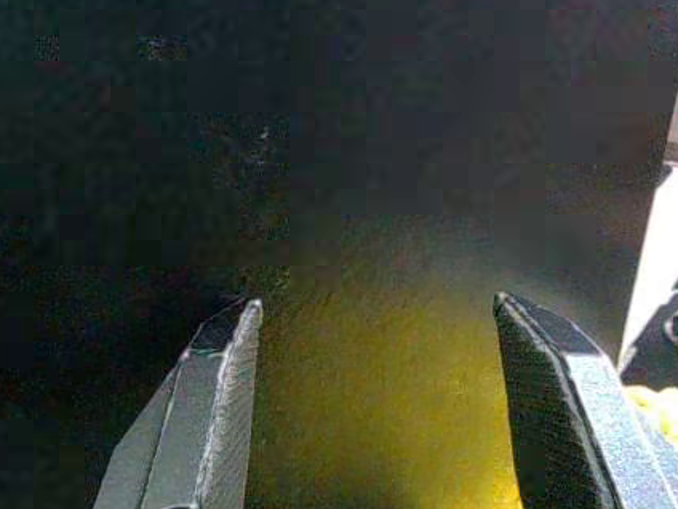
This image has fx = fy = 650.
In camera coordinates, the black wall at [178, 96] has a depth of 9.9 centimetres.
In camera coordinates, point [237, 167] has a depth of 11.4 centimetres.
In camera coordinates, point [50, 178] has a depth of 8.7 centimetres.
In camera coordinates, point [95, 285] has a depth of 9.8 centimetres.
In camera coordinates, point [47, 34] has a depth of 8.1 centimetres.
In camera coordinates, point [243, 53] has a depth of 10.7 centimetres.
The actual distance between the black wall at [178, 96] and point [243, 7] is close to 1.9 centimetres.
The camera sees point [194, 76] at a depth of 10.0 centimetres.
